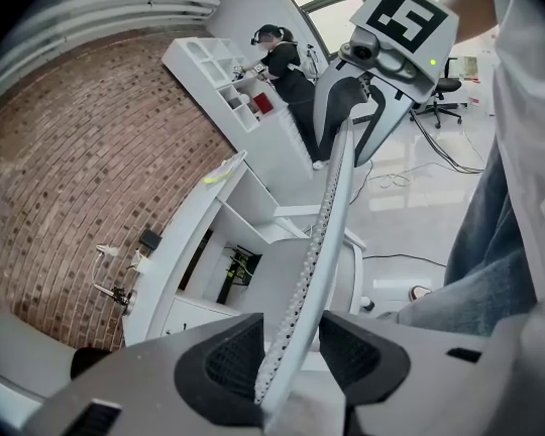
The depth of the desk at pixel <180, 261> is 0.57 m.
As the crow flies, the point at <246, 249> to the desk at pixel <180, 261> is 0.78 m.
The point at <276, 185> is more remote from the camera than the point at <409, 288> by 1.28 m.
The range from the camera to the point at <257, 139> is 1.43 m.
From where the picture was taken, the point at <360, 183> is about 1.19 m away.
